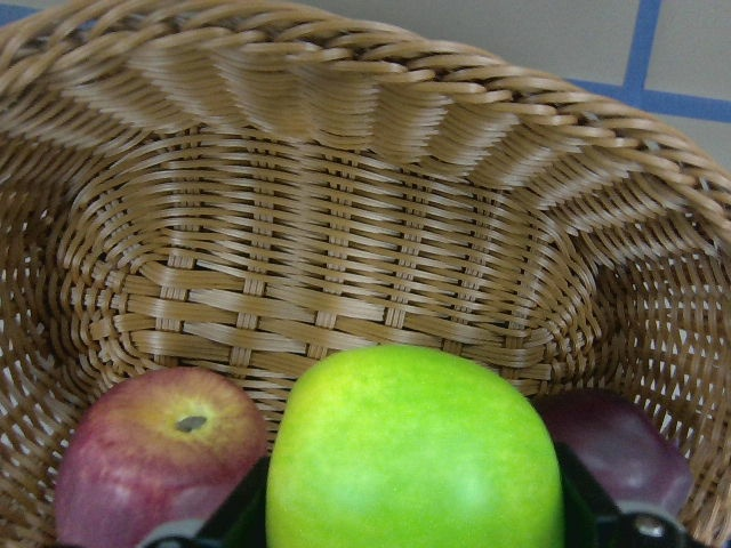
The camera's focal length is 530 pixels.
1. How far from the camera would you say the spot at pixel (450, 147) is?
21.4 cm.
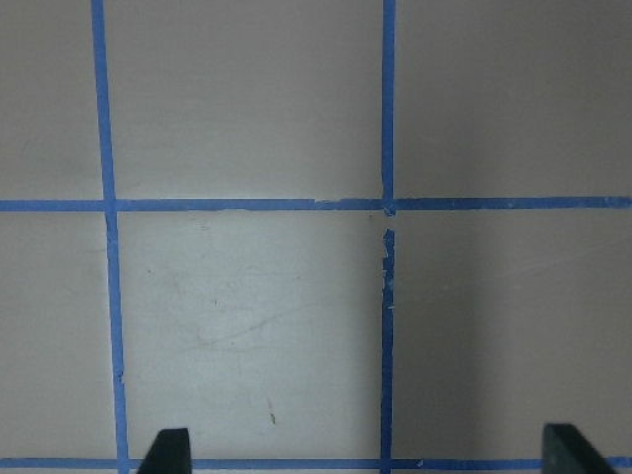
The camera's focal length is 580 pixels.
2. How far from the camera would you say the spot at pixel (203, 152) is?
48.7 cm.
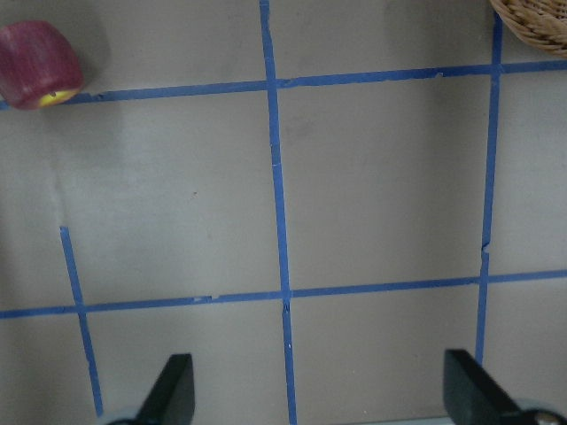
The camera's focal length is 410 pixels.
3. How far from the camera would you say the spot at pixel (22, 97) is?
36.7 cm.
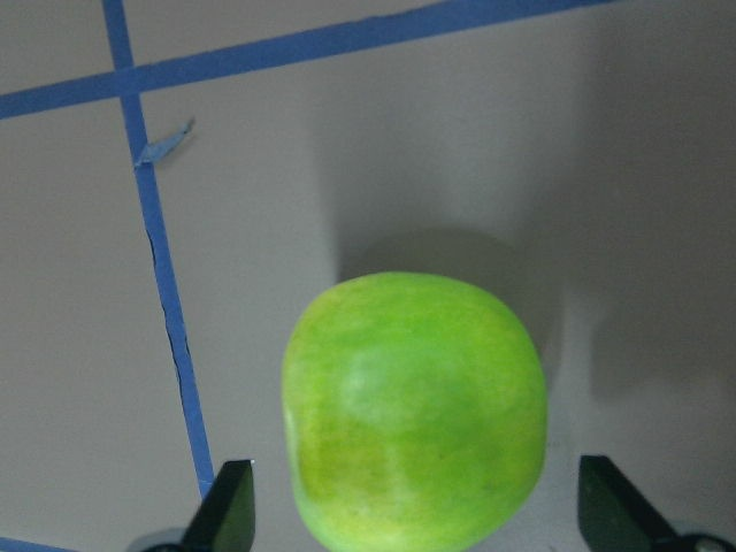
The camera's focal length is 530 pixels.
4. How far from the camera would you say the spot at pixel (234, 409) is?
23.3 cm.
